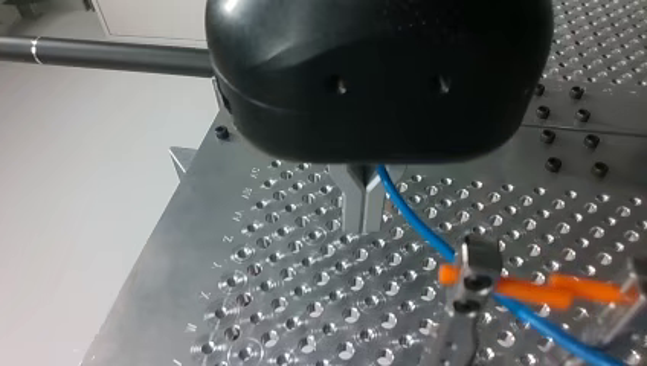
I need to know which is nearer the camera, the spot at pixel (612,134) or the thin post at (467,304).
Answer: the thin post at (467,304)
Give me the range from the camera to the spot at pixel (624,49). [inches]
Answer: approximately 16.7in
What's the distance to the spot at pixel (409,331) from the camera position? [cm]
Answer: approximately 24.3cm
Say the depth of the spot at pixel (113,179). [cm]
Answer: approximately 131.8cm
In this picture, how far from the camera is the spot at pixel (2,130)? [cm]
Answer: approximately 147.8cm
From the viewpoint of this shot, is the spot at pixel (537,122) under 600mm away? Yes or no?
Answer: yes
